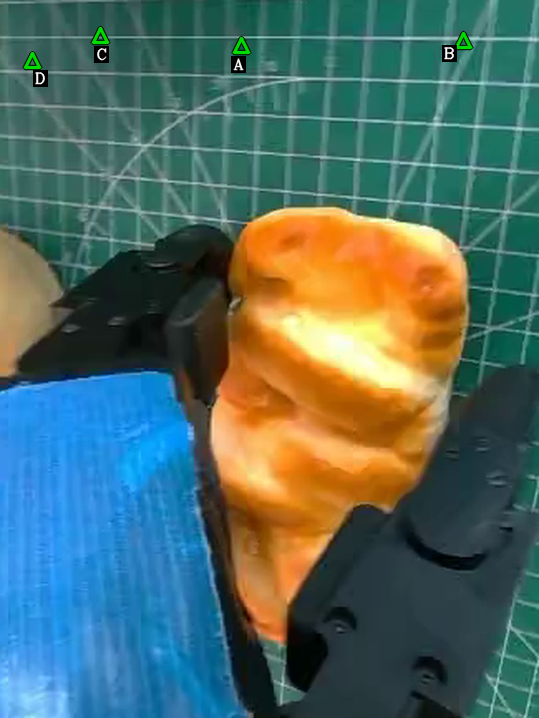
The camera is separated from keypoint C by 0.185 m.
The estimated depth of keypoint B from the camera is 0.148 m.
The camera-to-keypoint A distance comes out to 0.170 m.
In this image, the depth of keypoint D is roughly 0.196 m.
